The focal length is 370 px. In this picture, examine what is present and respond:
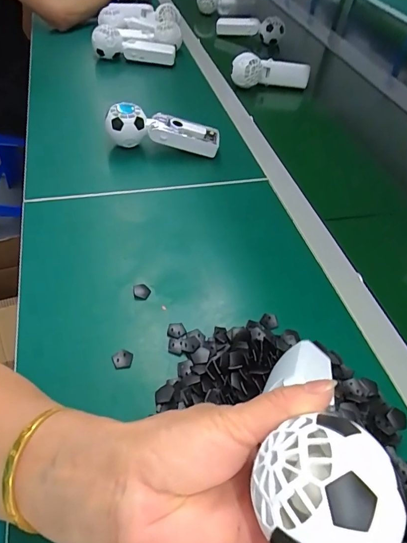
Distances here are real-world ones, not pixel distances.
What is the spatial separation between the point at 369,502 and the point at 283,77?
0.84 meters

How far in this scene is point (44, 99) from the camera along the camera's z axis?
0.78 meters

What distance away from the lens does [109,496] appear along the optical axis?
6.59 inches

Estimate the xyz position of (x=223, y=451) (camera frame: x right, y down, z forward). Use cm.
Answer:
(0.9, 8.3, 17.1)

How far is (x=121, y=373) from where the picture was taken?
349 millimetres

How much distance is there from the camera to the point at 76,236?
1.500ft

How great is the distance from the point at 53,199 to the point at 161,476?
418mm

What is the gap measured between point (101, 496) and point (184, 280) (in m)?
0.27

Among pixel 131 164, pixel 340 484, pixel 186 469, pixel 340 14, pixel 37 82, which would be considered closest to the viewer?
pixel 340 484

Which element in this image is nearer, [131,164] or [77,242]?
[77,242]

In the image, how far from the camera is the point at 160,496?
0.17m

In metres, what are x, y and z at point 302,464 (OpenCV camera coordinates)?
(0.040, 0.078, 0.151)

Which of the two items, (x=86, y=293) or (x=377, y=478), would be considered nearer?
(x=377, y=478)

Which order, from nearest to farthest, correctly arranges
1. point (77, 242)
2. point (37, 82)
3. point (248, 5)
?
point (77, 242) → point (37, 82) → point (248, 5)

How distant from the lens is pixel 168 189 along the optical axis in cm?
52.9

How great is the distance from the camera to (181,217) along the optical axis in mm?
488

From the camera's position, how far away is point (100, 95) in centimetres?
82.7

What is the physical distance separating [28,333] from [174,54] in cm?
71.0

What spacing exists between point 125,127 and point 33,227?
0.666ft

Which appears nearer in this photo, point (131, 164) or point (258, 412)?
point (258, 412)

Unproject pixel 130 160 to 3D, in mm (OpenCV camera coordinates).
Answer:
(-117, -179, 593)

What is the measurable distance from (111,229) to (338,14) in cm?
177.2

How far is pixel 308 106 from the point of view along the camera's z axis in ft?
2.72
